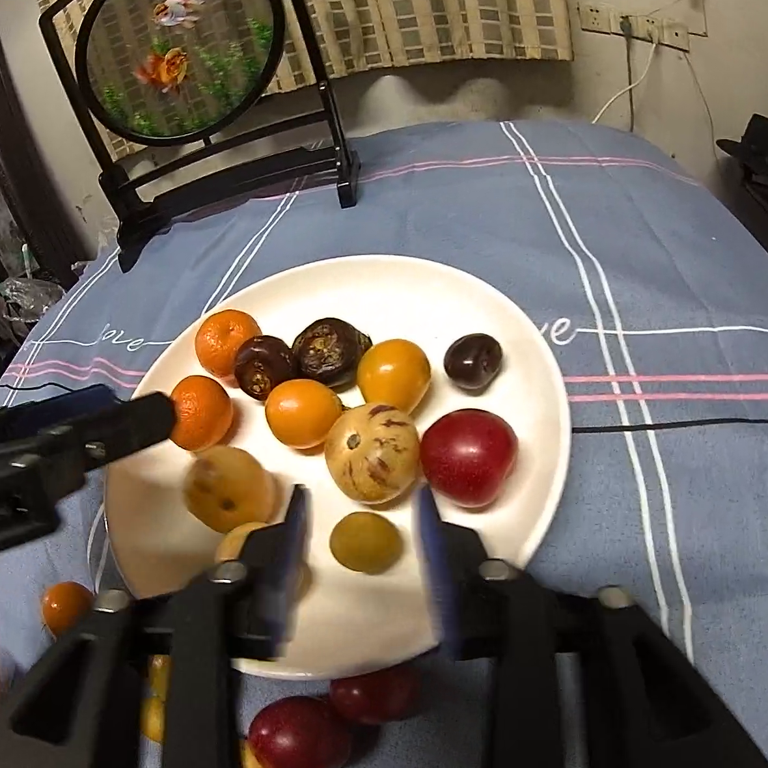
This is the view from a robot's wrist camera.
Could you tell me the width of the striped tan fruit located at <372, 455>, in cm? approx. 4.3 centimetres
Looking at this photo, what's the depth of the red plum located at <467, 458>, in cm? approx. 15.1 centimetres
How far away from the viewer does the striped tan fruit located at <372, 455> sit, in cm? approx. 16.4 centimetres
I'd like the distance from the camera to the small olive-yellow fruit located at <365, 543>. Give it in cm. approx. 15.6 centimetres
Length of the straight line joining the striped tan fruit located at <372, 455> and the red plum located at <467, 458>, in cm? approx. 3.9 centimetres
